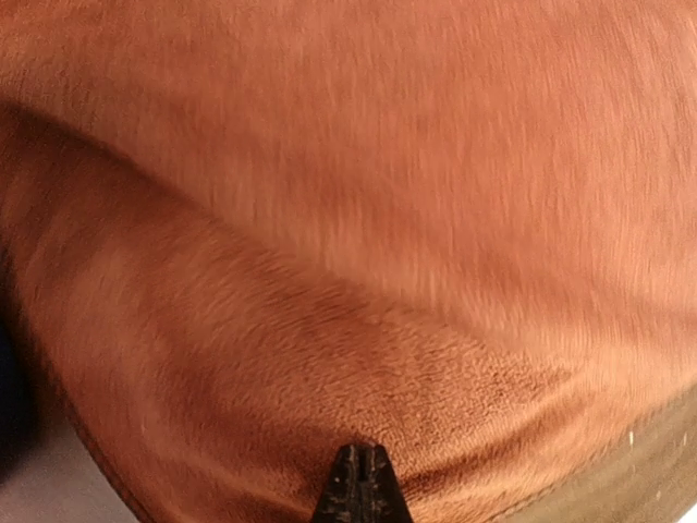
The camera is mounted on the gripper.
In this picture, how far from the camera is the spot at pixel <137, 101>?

About 7.3 centimetres.

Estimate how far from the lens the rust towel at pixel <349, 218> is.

Roughly 8.2 centimetres.

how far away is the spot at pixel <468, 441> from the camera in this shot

It's roughly 8.9 centimetres from the lens.

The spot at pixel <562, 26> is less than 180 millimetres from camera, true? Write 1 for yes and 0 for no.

1

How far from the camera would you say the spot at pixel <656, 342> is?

It's roughly 10.0 centimetres from the lens.

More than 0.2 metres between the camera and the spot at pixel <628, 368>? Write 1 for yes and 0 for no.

0

